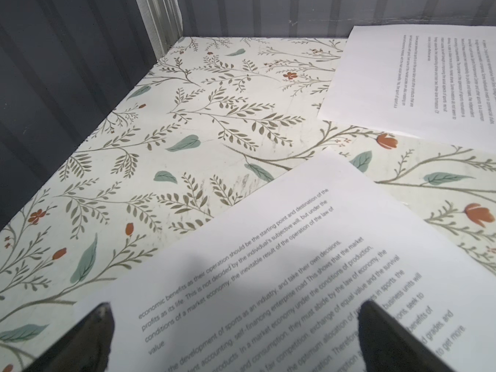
the sheet at (236, 314) distance (gripper tips) = 2.0 inches
